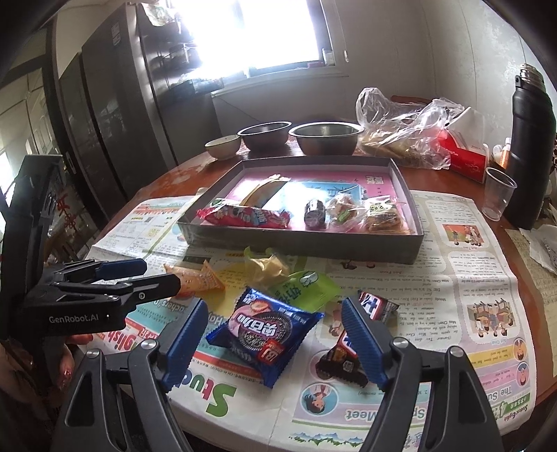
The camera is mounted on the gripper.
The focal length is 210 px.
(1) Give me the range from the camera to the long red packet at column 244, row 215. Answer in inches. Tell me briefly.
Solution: It's 10 in away.
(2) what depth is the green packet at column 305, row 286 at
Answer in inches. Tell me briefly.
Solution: Maybe 8 in.
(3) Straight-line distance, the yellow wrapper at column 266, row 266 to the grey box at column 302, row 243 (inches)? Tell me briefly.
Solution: They're about 2 in apart.
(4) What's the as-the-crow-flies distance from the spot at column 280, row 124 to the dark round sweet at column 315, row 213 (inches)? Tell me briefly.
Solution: approx 21 in
